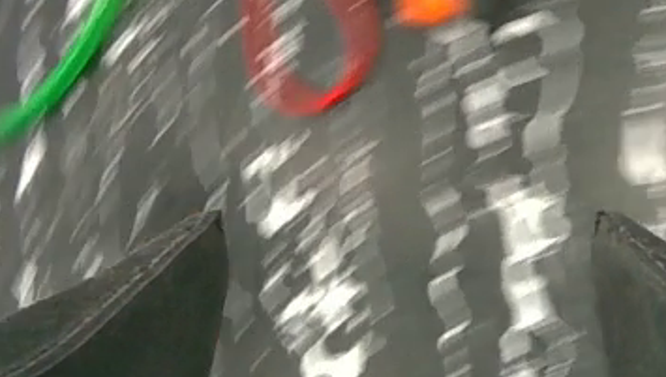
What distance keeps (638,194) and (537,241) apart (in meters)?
0.05

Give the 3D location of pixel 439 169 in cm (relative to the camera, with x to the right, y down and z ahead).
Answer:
(4.9, -0.9, 36.8)

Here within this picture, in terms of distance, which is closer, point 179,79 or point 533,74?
point 533,74

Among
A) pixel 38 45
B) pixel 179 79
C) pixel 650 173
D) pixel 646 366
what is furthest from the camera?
pixel 38 45

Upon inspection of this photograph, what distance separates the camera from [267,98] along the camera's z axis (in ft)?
1.39

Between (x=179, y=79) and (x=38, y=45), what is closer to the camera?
(x=179, y=79)

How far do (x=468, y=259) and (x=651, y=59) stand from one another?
0.12 m

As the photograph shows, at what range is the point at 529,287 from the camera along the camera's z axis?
0.34 m

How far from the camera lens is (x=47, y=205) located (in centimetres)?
50.9

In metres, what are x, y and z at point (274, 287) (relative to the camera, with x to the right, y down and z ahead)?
(-0.028, 0.049, 0.416)

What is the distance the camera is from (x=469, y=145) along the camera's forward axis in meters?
0.36

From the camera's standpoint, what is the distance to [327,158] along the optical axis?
40.1 centimetres

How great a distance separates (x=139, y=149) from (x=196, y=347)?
34.9 centimetres

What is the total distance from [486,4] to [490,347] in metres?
0.15

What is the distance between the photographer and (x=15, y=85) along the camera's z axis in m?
0.53

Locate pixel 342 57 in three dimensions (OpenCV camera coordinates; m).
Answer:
(0.005, -0.065, 0.399)

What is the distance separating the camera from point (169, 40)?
0.46 meters

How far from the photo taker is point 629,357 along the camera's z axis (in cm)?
12.3

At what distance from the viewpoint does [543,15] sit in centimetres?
34.3

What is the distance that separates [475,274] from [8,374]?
292 mm

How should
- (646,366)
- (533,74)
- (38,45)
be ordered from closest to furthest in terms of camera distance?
(646,366), (533,74), (38,45)

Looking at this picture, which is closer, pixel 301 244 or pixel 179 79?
pixel 301 244

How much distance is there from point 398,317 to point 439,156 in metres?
0.08
